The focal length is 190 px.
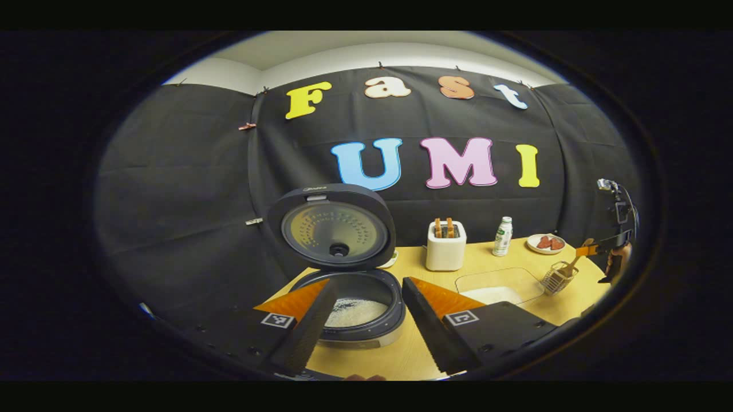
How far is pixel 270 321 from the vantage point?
62 millimetres

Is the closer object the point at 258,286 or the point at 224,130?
the point at 224,130

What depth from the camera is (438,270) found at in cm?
58.9

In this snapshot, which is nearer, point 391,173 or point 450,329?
point 450,329

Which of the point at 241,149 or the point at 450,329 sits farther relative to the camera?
the point at 241,149

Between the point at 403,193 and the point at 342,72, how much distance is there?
87.5 centimetres

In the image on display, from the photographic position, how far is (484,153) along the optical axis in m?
0.69

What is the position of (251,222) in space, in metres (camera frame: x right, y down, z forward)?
(-0.709, 0.101, 0.956)

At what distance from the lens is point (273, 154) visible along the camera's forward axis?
2.983 feet

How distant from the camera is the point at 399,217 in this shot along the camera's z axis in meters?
0.88

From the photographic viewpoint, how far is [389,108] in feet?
2.52

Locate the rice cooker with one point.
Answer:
(354, 335)

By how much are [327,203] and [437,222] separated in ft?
1.51

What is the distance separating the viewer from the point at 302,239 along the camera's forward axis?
378 mm

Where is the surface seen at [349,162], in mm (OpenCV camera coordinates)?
(-88, -256, 874)

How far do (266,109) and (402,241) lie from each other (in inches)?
48.72

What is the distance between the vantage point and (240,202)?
903 mm

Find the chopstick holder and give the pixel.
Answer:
(554,278)

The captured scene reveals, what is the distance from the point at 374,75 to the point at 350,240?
971mm
